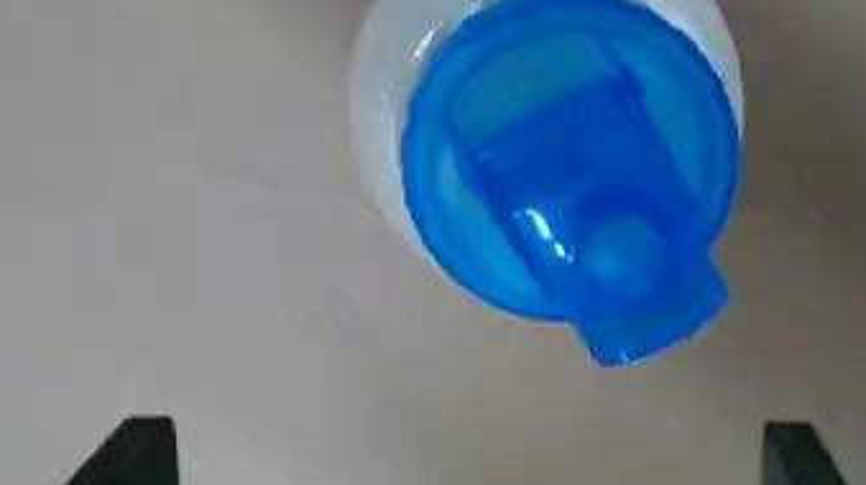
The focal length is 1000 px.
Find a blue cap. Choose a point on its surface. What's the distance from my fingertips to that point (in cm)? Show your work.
Where the fingertips would meet: at (475, 437), depth ≈ 15.6 cm
Blue cap: at (570, 134), depth ≈ 17.1 cm
Ahead = object depth − fingertip depth = 17.1 − 15.6 = 1.5 cm
Right of the fingertips ≈ 1.6 cm
Down from the fingertips ≈ -4.8 cm
Total distance = √(ahead² + right² + down²) = √(1.5² + 1.6² + (-4.8)²) = 5.3 cm
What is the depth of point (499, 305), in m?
0.186
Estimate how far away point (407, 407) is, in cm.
45.6
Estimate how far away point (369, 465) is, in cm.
46.2
